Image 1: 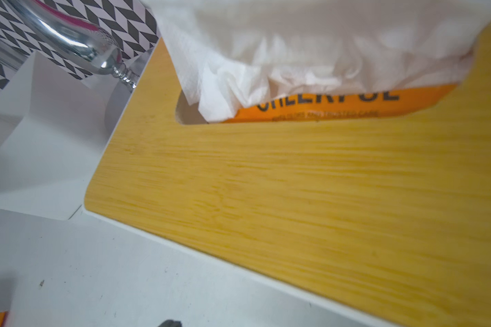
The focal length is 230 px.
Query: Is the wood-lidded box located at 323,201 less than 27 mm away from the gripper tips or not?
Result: no
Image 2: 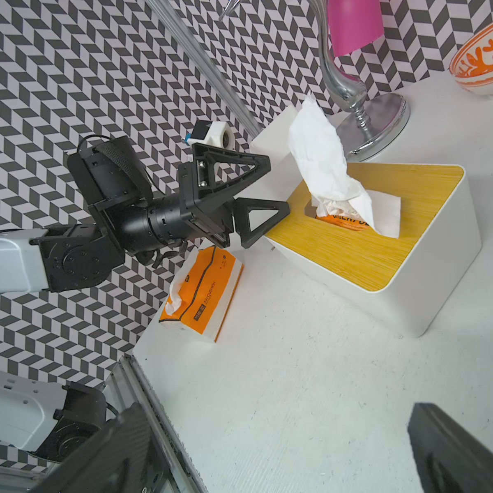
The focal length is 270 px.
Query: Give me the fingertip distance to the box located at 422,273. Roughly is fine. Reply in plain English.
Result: Around 194 mm to the box located at 422,273.
